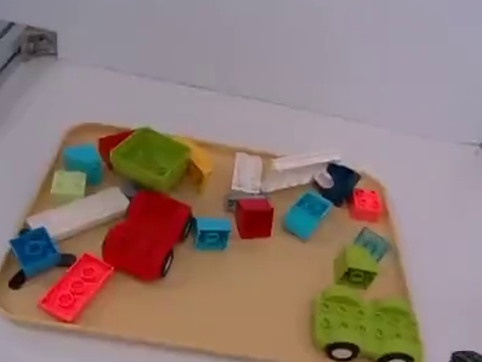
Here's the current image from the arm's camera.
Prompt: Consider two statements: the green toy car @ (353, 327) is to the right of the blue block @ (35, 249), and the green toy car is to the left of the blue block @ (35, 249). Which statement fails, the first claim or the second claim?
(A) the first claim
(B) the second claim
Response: (B)

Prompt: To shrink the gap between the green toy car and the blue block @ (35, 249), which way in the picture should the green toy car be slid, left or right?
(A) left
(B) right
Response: (A)

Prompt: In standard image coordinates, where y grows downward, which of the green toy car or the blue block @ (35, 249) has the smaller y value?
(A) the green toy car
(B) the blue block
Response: (B)

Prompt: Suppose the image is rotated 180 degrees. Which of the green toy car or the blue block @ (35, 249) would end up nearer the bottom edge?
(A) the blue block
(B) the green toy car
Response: (A)

